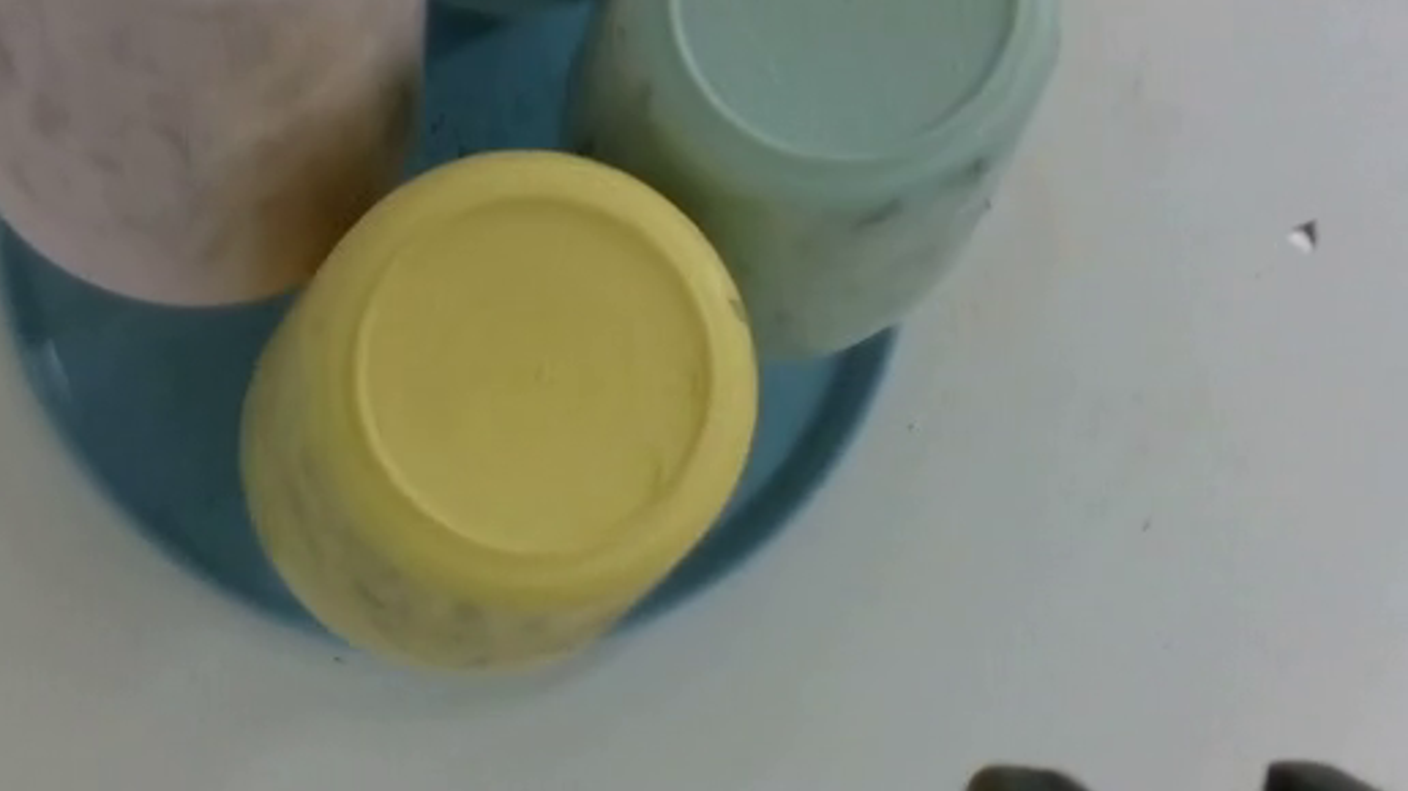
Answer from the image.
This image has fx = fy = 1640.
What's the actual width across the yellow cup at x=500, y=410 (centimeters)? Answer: around 7.8 cm
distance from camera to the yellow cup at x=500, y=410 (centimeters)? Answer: around 21.2 cm
